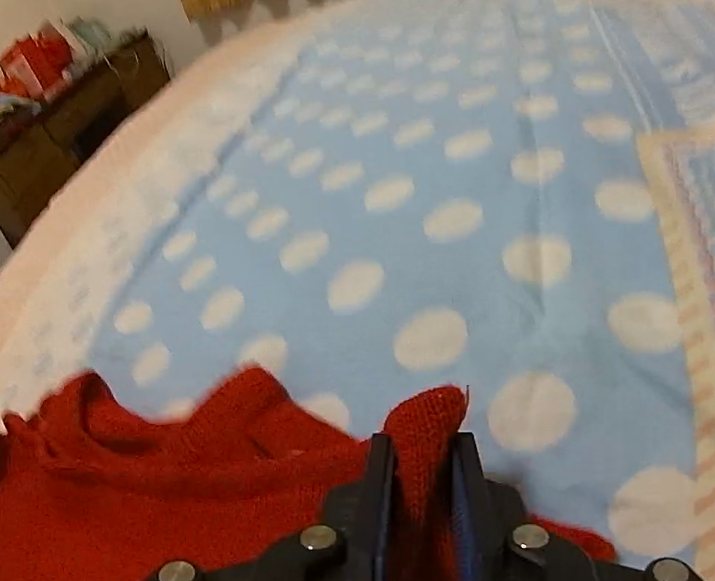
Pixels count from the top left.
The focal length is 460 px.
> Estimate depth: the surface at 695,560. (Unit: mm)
92 mm.
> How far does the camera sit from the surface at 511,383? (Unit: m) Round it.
0.16 m.
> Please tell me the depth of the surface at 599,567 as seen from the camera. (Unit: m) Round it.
0.06 m.
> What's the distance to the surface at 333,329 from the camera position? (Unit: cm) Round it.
22 cm.
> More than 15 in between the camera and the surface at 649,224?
No.
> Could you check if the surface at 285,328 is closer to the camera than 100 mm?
No.
